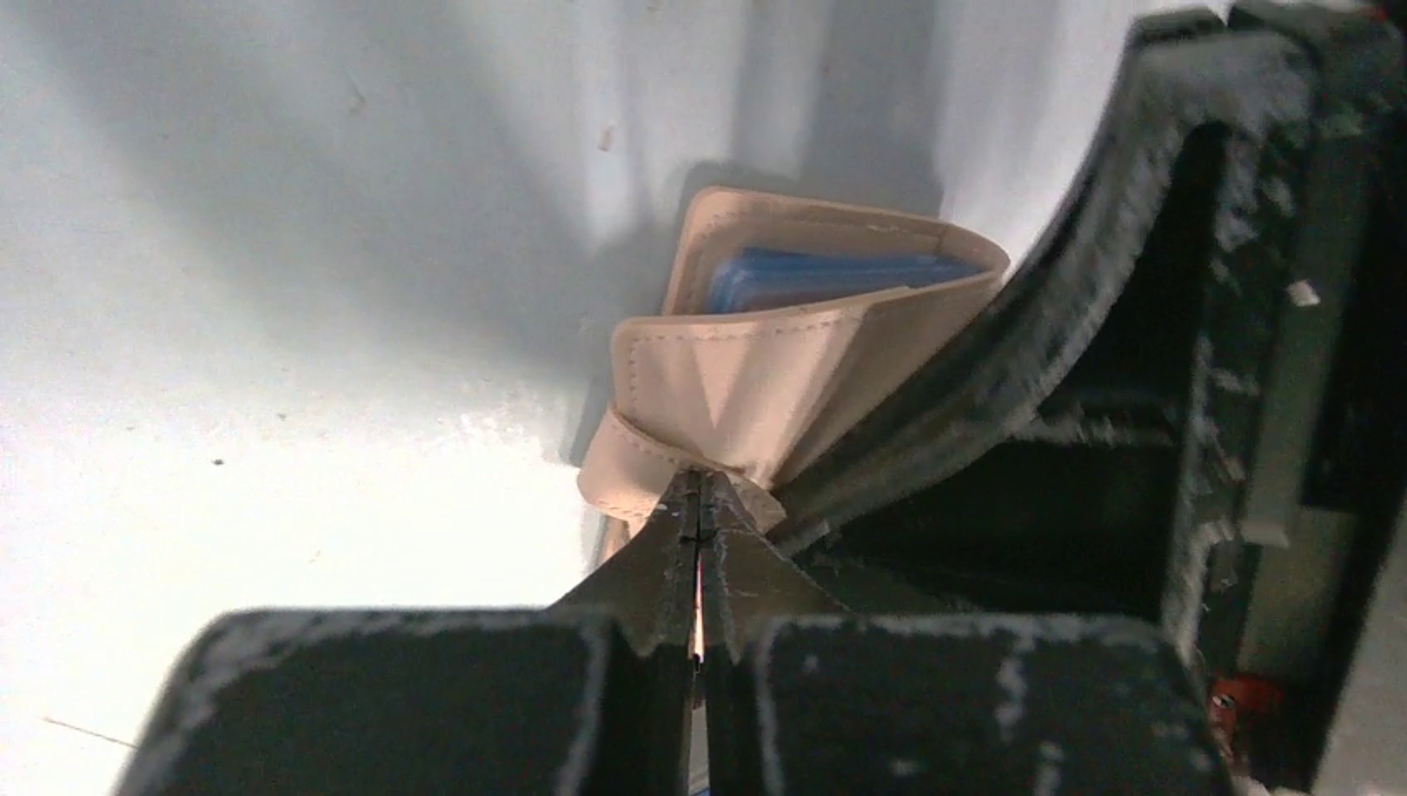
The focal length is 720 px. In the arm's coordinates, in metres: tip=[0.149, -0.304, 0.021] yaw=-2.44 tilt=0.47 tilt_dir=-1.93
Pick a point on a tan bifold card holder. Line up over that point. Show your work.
Tan bifold card holder: at (745, 388)
Where the gripper would land: (673, 445)
Error right in the picture ≈ 0.009 m
Error up in the picture ≈ 0.022 m
Picture right, in the arm's axes = (cos(yaw), sin(yaw)) = (cos(-2.44), sin(-2.44)) = (-0.764, -0.645)
Picture up, in the arm's axes = (-sin(yaw), cos(yaw)) = (0.645, -0.764)
Move = error right × picture right + error up × picture up = 0.009 × (-0.764, -0.645) + 0.022 × (0.645, -0.764) = (0.007, -0.023) m
Goal = tip + move = (0.149, -0.304) + (0.007, -0.023) = (0.156, -0.327) m
Length of the move = √(0.007² + (-0.023)²) = 0.024 m
Lined up already (within 0.02 m)? 0.024 ≥ 0.02, so no
